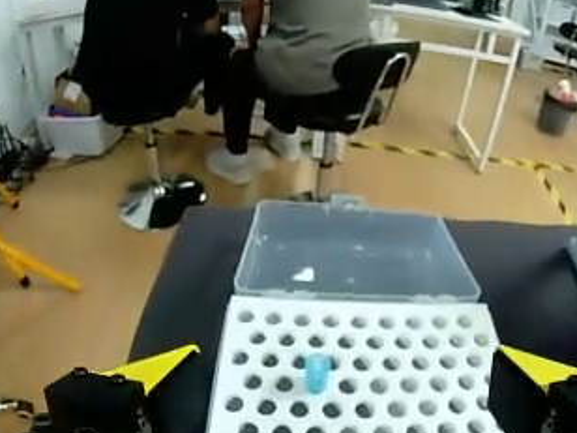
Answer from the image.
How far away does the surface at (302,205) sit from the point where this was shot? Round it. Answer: 28cm
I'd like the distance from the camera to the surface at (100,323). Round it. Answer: 113cm
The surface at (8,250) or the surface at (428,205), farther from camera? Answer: The surface at (428,205)
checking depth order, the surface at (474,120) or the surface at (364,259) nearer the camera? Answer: The surface at (364,259)
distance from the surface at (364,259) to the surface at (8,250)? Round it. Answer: 119cm
